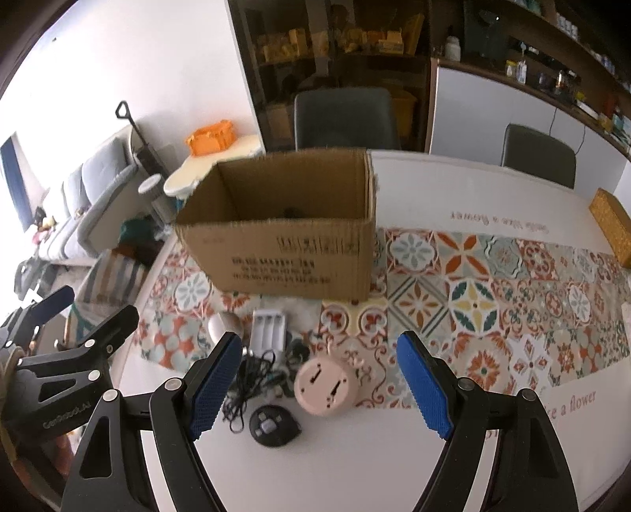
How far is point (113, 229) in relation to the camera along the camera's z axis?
4.283 feet

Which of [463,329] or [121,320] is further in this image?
[463,329]

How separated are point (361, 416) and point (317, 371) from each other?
7.8 cm

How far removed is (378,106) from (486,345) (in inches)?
33.11

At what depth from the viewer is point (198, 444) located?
23.0cm

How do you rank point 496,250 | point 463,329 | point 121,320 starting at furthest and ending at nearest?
1. point 496,250
2. point 463,329
3. point 121,320

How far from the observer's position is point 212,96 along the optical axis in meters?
1.169

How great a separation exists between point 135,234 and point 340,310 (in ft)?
1.599

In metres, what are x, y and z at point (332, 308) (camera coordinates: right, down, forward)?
(0.018, 0.051, 0.330)

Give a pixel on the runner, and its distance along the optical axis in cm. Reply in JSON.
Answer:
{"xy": [473, 299], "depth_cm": 30.6}

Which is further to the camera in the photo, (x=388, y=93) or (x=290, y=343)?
(x=388, y=93)

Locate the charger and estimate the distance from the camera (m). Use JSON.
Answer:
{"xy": [268, 330], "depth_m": 0.315}

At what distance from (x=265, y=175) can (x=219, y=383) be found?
31.0 cm

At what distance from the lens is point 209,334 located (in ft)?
1.074

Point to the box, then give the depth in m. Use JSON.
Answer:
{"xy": [284, 252], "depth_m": 0.254}

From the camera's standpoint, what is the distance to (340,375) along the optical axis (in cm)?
24.2

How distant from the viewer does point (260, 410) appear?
23.8 centimetres

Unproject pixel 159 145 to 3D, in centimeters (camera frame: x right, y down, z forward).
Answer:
(-129.7, -102.0, 145.7)

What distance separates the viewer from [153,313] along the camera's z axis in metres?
0.359

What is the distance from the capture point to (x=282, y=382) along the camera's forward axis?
272 mm
